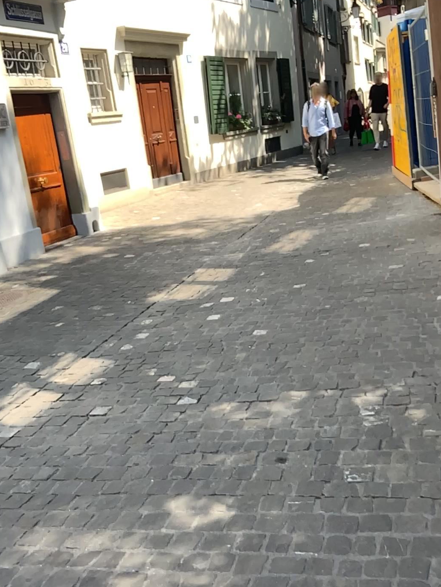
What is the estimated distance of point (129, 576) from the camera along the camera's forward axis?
84.4 inches

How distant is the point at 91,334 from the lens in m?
4.94

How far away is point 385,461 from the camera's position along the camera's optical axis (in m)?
2.55

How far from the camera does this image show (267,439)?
291 cm

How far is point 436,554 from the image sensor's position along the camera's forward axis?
1.99 m

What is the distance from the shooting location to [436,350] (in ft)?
11.7

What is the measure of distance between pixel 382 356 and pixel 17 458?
1.90 metres

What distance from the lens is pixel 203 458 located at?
2.85m

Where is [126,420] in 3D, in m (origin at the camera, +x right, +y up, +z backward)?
(-0.46, -0.63, -3.37)

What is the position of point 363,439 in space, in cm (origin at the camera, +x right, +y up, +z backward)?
(58, -59, -275)

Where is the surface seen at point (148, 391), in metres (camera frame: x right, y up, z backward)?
(-0.39, -0.53, -3.71)

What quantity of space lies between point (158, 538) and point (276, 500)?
439 mm

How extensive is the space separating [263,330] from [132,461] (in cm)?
167

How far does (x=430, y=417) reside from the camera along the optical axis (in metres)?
2.84

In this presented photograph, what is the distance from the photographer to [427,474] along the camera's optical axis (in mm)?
2419
